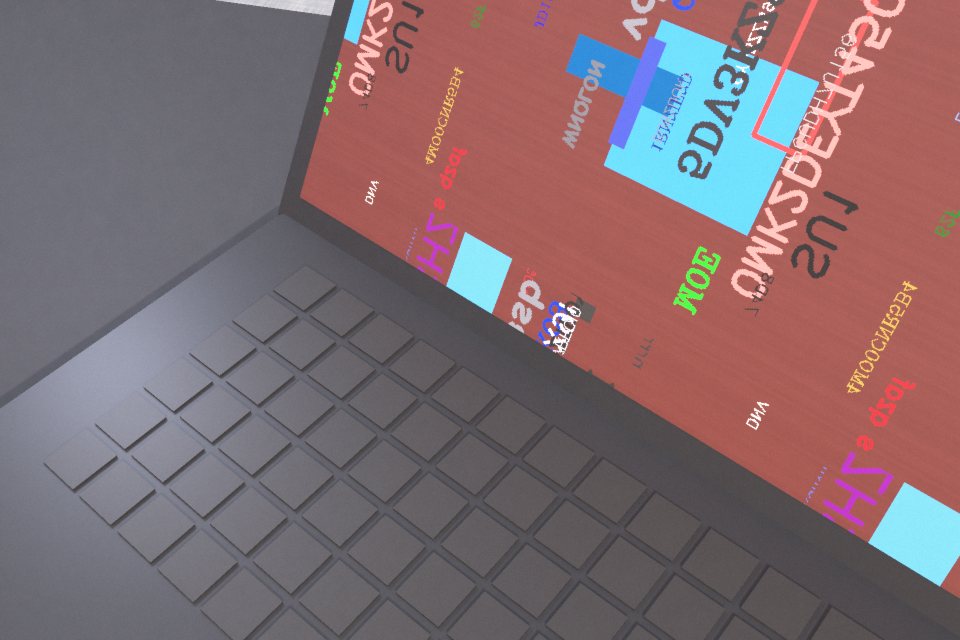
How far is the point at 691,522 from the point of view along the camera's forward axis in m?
0.286

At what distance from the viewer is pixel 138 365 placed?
329 mm

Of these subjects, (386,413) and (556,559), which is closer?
(556,559)

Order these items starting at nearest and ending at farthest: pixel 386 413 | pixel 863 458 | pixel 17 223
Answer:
pixel 863 458, pixel 386 413, pixel 17 223

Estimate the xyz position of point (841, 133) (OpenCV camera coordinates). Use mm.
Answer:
(96, -50, 260)

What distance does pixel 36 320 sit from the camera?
0.360 metres

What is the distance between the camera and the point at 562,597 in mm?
272

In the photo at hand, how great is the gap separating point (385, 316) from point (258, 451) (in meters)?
0.067

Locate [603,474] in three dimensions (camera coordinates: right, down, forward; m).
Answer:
(0.037, 0.047, 0.297)

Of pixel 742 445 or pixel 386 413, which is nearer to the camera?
pixel 742 445

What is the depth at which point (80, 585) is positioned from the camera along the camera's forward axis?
0.276m

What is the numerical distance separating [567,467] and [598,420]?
21 millimetres

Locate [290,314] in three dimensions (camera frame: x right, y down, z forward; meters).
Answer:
(-0.066, -0.002, 0.343)

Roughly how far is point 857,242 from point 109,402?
0.234 meters

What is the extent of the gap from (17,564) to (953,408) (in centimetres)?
26.1

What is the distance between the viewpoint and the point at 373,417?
0.312 m

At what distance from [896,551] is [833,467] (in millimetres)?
27

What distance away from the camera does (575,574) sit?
0.276m

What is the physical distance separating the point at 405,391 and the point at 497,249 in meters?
0.056

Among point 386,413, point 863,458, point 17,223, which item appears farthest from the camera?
point 17,223

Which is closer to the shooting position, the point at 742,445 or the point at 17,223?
the point at 742,445

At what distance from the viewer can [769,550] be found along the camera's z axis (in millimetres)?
280

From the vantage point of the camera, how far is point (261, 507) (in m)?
0.291
